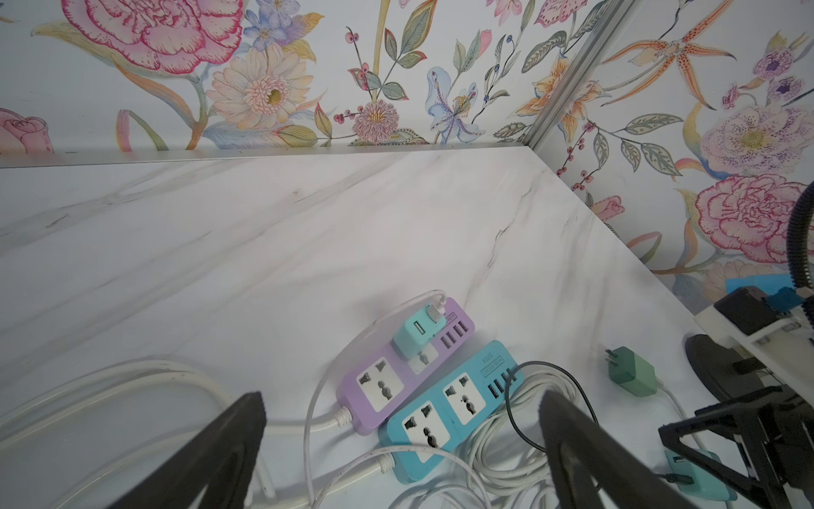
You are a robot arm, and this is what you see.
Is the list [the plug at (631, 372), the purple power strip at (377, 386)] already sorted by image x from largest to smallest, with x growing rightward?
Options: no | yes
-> yes
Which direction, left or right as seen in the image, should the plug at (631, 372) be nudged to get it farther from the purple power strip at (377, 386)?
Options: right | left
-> right
